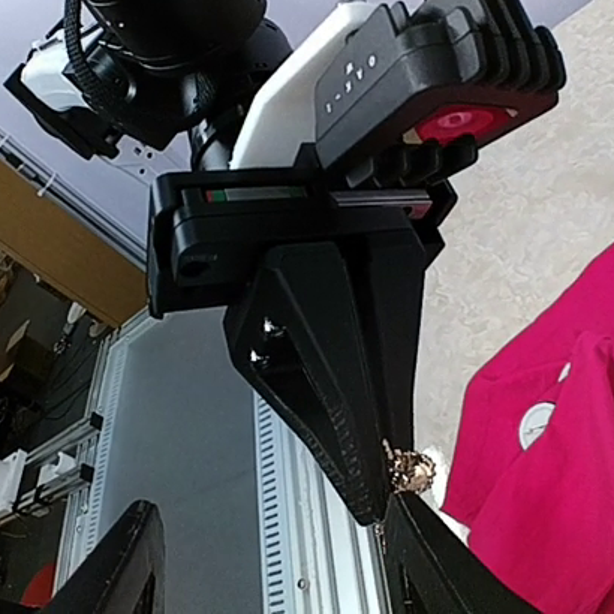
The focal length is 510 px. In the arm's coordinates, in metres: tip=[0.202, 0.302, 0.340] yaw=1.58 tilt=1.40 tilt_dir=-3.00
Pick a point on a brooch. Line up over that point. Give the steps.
Brooch: at (417, 467)
Where the gripper would land: below the image
Offset right in the image ≈ 0.017 m
Offset up in the image ≈ 0.024 m
Image right, in the arm's axes = (cos(yaw), sin(yaw)) = (cos(1.58), sin(1.58)) = (-0.009, 1.000)
Image up, in the arm's axes = (-sin(yaw), cos(yaw)) = (-1.000, -0.009)
Move = offset right × image right + offset up × image up = 0.017 × (-0.009, 1.000) + 0.024 × (-1.000, -0.009) = (-0.024, 0.017) m
New position = tip + move = (0.202, 0.302) + (-0.024, 0.017) = (0.178, 0.319) m
Distance to move = √((-0.024)² + 0.017²) = 0.029 m
Lined up before moving (within 0.02 m)? 0.029 ≥ 0.02, so no
